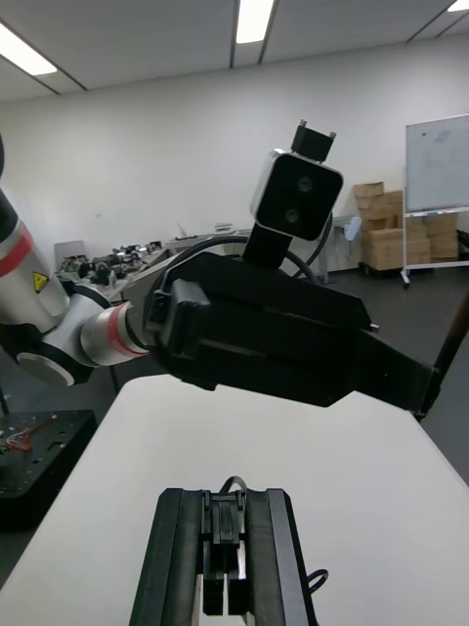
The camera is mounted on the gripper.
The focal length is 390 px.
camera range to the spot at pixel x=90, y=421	82.7 in
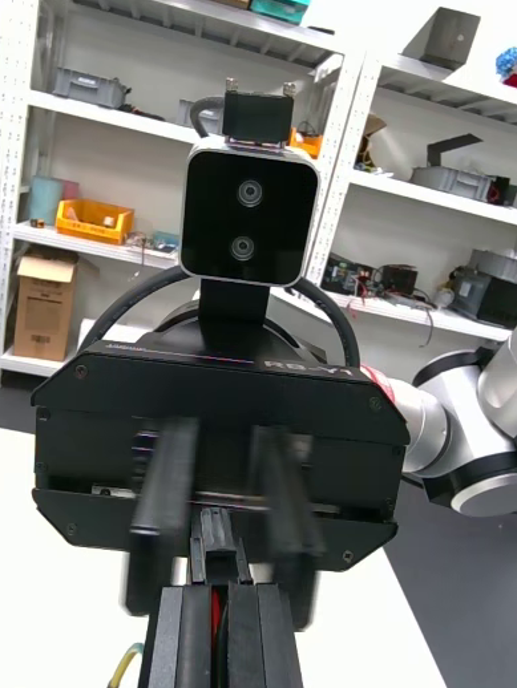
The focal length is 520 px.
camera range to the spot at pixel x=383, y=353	127.3 in
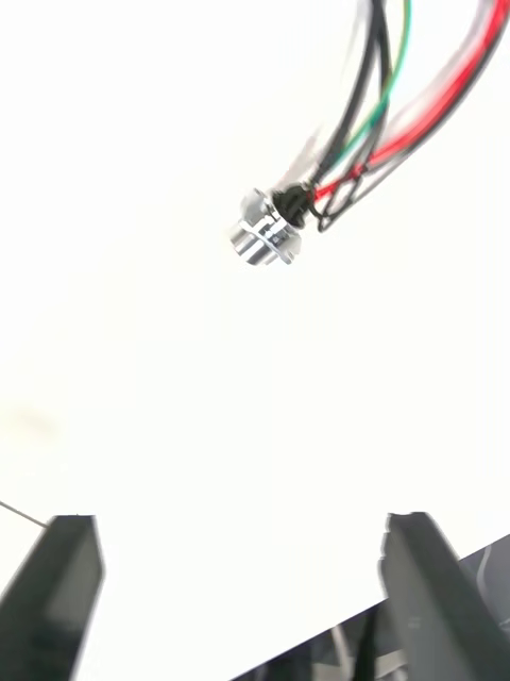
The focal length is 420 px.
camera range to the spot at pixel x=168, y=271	8.9 in
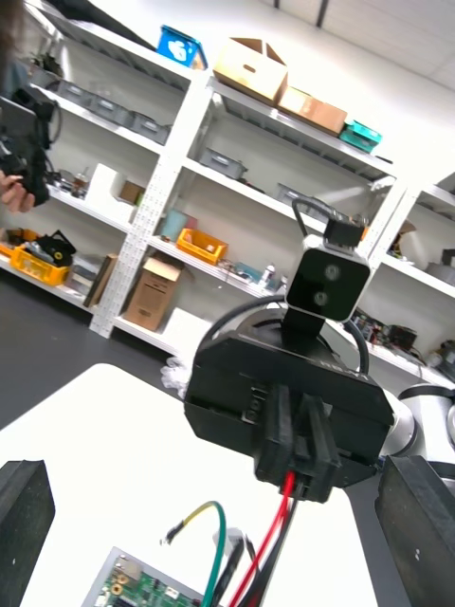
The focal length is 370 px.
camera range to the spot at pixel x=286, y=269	118.9 in
